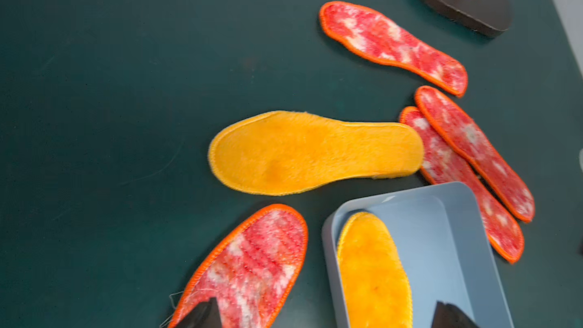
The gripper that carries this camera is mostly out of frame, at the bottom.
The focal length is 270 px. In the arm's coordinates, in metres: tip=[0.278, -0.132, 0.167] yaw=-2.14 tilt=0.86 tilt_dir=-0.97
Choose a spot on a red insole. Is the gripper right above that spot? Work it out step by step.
Red insole: at (249, 272)
Where the gripper would land: (253, 283)
Offset right in the image ≈ -0.004 m
Offset up in the image ≈ 0.008 m
Image right, in the arm's axes = (cos(yaw), sin(yaw)) = (cos(-2.14), sin(-2.14)) = (-0.539, -0.842)
Image up, in the arm's axes = (-sin(yaw), cos(yaw)) = (0.842, -0.539)
Move = offset right * image right + offset up * image up = -0.004 * (-0.539, -0.842) + 0.008 * (0.842, -0.539) = (0.009, -0.001) m
Goal = tip + move = (0.278, -0.132) + (0.009, -0.001) = (0.287, -0.133) m
Distance to move = sqrt(0.009^2 + (-0.001)^2) = 0.009 m
Lined up (within 0.02 m)? 0.009 < 0.02, so yes
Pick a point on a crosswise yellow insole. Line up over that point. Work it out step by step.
Crosswise yellow insole: at (377, 289)
Where the gripper would land: (253, 283)
Offset right in the image ≈ 0.117 m
Offset up in the image ≈ -0.011 m
Image right, in the arm's axes = (cos(yaw), sin(yaw)) = (cos(-2.14), sin(-2.14)) = (-0.539, -0.842)
Image up, in the arm's axes = (-sin(yaw), cos(yaw)) = (0.842, -0.539)
Move = offset right * image right + offset up * image up = 0.117 * (-0.539, -0.842) + (-0.011) * (0.842, -0.539) = (-0.072, -0.093) m
Goal = tip + move = (0.278, -0.132) + (-0.072, -0.093) = (0.206, -0.225) m
Distance to move = sqrt((-0.072)^2 + (-0.093)^2) = 0.118 m
Lined up already (within 0.02 m)? 0.118 >= 0.02, so no
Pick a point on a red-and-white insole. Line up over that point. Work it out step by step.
Red-and-white insole: at (374, 37)
Where the gripper would land: (253, 283)
Offset right in the image ≈ 0.134 m
Offset up in the image ≈ 0.272 m
Image right, in the arm's axes = (cos(yaw), sin(yaw)) = (cos(-2.14), sin(-2.14)) = (-0.539, -0.842)
Image up, in the arm's axes = (-sin(yaw), cos(yaw)) = (0.842, -0.539)
Move = offset right * image right + offset up * image up = 0.134 * (-0.539, -0.842) + 0.272 * (0.842, -0.539) = (0.157, -0.259) m
Goal = tip + move = (0.278, -0.132) + (0.157, -0.259) = (0.435, -0.391) m
Distance to move = sqrt(0.157^2 + (-0.259)^2) = 0.303 m
Lined up already (within 0.02 m)? 0.303 >= 0.02, so no
